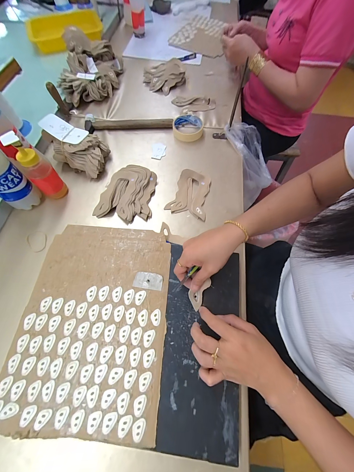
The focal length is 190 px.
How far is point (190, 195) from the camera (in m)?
0.447
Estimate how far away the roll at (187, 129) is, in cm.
55.6
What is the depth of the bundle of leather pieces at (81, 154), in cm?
48.3
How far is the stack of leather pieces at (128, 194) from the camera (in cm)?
45.5
